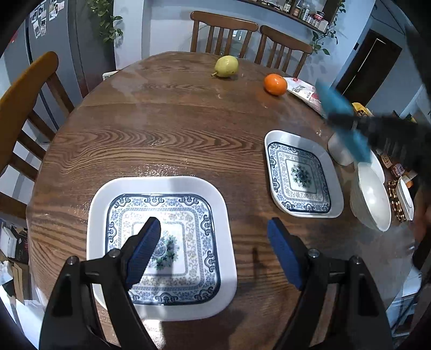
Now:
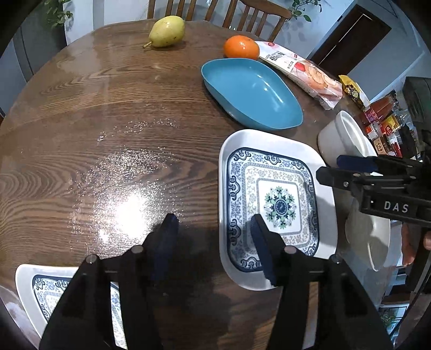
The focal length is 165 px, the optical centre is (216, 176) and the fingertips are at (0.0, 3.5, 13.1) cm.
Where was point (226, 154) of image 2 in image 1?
[267, 143]
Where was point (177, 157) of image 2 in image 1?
[233, 138]
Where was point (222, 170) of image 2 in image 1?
[266, 151]
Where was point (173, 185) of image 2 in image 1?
[229, 150]
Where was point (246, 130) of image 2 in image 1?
[279, 130]
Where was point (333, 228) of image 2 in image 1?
[340, 197]
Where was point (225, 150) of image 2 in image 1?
[266, 140]
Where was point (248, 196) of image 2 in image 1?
[281, 167]
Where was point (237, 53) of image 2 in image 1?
[273, 86]
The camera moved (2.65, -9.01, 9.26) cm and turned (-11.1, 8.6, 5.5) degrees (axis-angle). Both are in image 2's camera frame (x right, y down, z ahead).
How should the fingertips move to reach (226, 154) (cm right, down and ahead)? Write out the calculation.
In image 1: (267, 143)
Lens distortion: too large to triangulate
Depth ~ 15.1 cm
Right of the camera = (x - centre x) * depth / focal length = (226 - 216) * 15.1 / 165 = 0.9 cm
Down from the camera = (y - centre y) * depth / focal length = (154 - 176) * 15.1 / 165 = -2.0 cm
From the fingertips = (right, down, depth) - fingertips = (0.9, -2.0, 15.1) - (0.0, 3.5, 13.1) = (0.9, -5.5, 2.0) cm
Between the fingers? no
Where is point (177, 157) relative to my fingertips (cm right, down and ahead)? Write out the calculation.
In image 1: (233, 138)
Lens distortion: small
With the camera's turn undone = (233, 138) rotated by (11.1, -8.6, -5.5) degrees = (203, 102)
Disparity in y = 102 - 157 = -55 px
Pixels from centre = 102 - 176 = -74 px
Depth = (focal length * move down - pixels from centre * move ahead) / disparity = (165 * (-9.01) - (-74) * 9.26) / (-55) = (-1486.65 - (-685.24)) / (-55) = -801.41 / (-55) = 14.6 cm
Right of the camera ~ -3.6 cm
Down from the camera ~ -1.8 cm
From the fingertips = (right, down, depth) - fingertips = (-3.6, -1.8, 14.6) - (0.0, 3.5, 13.1) = (-3.6, -5.3, 1.5) cm
Between the fingers? no
